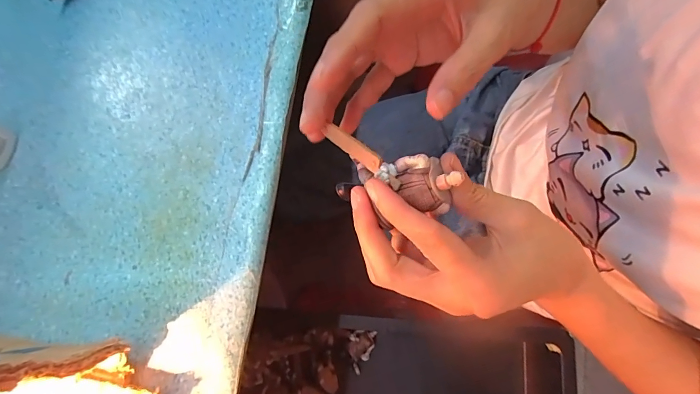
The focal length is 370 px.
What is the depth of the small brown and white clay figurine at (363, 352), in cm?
51.1
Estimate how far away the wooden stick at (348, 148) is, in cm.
18.8
